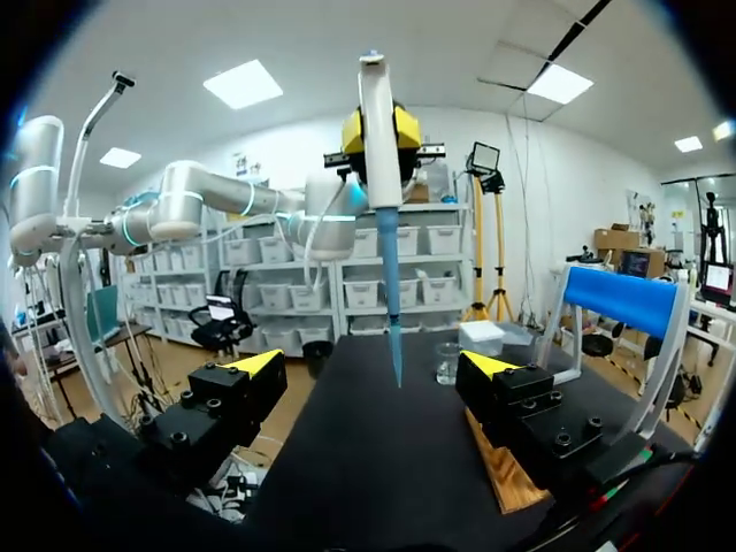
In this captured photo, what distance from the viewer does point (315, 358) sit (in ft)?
5.94

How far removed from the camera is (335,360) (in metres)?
0.65

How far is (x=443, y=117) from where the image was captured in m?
2.29

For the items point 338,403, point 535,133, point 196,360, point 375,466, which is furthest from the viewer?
point 535,133

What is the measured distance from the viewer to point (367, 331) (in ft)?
6.87

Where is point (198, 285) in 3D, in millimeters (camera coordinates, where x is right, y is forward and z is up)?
(-1866, 2108, -187)

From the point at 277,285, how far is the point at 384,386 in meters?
1.74

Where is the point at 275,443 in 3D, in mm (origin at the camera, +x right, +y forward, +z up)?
(-565, 1054, -1016)

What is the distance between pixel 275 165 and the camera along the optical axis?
8.089 feet

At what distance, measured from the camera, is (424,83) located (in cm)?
181.8

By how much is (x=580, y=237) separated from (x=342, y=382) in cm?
332.8

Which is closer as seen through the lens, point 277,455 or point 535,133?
point 277,455

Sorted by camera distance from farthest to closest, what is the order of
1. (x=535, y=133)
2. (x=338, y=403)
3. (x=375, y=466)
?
(x=535, y=133) → (x=338, y=403) → (x=375, y=466)

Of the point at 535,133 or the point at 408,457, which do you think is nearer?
the point at 408,457

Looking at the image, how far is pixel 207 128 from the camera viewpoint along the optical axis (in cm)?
207.2

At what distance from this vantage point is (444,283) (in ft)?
6.29

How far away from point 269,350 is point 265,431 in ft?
3.37

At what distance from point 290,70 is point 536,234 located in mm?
3025

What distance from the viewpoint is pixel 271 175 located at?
247.7cm

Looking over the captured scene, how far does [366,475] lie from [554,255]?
3.05m

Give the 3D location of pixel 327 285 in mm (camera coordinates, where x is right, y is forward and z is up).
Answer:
(-403, 2114, -154)

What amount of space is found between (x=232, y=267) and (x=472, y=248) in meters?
2.19

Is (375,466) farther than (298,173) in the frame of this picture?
No
